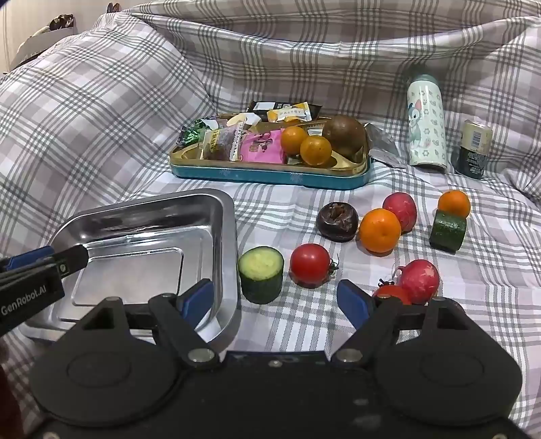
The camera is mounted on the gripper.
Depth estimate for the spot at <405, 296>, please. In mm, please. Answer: The camera is 165 mm from the spot at <405, 296>.
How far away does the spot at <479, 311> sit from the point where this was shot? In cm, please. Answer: About 16.3 cm from the camera.
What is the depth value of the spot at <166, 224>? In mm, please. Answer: Roughly 276 mm.
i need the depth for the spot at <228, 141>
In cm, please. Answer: It's about 32.9 cm away.
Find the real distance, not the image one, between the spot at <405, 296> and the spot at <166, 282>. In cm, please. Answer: roughly 20.9 cm
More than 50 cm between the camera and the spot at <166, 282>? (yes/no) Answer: no
